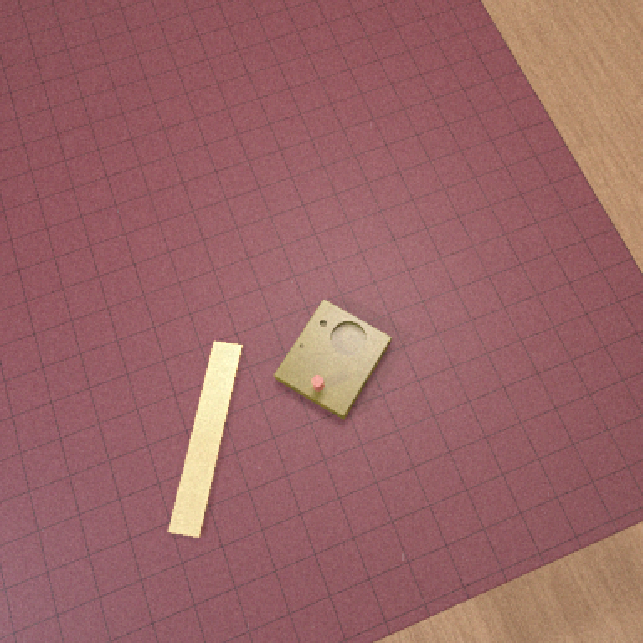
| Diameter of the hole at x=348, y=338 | 38 millimeters |
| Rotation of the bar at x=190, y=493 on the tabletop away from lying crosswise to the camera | 80 degrees |
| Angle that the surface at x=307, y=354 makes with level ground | 1 degree |
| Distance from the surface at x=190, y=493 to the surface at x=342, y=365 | 197 millimeters |
